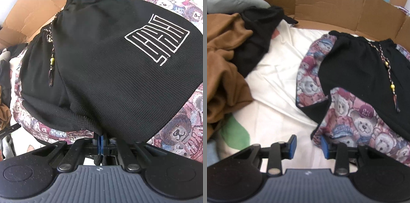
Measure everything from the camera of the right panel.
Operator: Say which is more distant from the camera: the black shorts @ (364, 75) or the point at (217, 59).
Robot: The black shorts @ (364, 75)
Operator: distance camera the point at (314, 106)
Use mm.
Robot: 183 mm
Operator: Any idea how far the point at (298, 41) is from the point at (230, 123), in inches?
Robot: 10.4 in
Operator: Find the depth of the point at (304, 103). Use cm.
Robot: 19.7 cm
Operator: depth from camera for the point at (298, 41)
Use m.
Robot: 0.291 m
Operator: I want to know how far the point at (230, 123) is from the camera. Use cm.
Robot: 16.4 cm
